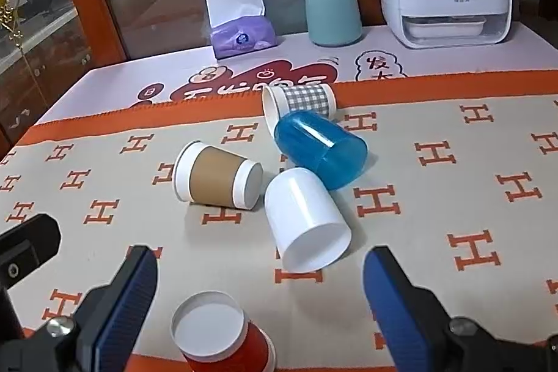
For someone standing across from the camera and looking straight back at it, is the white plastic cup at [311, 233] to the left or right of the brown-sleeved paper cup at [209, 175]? left
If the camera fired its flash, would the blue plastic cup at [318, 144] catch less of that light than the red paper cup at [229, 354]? yes
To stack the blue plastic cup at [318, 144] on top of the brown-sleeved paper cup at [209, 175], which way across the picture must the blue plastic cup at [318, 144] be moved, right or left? left
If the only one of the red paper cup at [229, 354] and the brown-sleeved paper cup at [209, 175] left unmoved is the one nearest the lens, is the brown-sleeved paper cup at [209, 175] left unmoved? no
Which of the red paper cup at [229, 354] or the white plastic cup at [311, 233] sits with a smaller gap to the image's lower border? the red paper cup
